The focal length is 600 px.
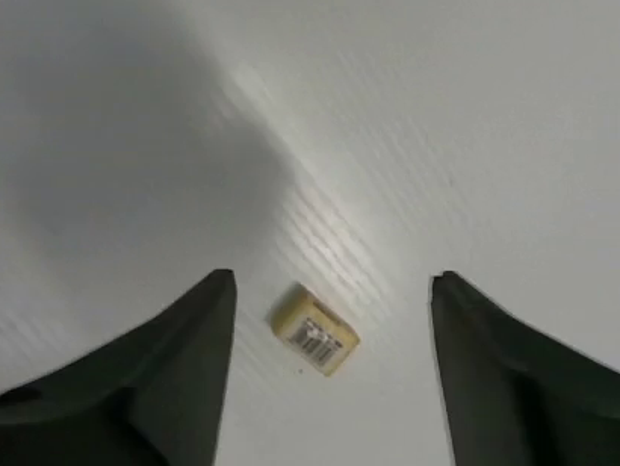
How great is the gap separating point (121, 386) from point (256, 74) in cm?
18.5

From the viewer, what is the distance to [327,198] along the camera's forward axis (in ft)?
0.853

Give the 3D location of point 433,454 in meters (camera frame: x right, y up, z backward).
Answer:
(0.061, -0.109, -0.296)

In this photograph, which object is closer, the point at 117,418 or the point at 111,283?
the point at 117,418

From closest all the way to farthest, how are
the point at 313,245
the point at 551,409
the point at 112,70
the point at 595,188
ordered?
the point at 551,409 → the point at 112,70 → the point at 313,245 → the point at 595,188

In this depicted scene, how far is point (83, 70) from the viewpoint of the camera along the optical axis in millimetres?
230

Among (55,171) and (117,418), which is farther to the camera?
(55,171)

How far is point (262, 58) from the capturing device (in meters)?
0.243

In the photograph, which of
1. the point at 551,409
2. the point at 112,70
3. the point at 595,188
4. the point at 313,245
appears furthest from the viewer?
the point at 595,188

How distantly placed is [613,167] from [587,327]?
0.273ft

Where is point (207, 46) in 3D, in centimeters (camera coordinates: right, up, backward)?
(-4.1, 7.5, -23.8)

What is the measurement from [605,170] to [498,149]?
0.062 meters

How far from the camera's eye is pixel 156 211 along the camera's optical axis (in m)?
0.246

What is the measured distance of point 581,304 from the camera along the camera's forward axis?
0.979ft

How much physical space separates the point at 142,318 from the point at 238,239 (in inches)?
2.00

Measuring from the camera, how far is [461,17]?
0.257 meters

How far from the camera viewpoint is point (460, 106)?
0.869ft

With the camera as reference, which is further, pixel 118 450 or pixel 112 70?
pixel 112 70

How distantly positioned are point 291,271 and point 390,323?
0.054m

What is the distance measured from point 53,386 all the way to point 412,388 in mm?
228

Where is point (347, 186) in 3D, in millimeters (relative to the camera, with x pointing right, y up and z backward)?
(16, 20, -261)

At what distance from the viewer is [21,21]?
223mm

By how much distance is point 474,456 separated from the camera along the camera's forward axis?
106 millimetres
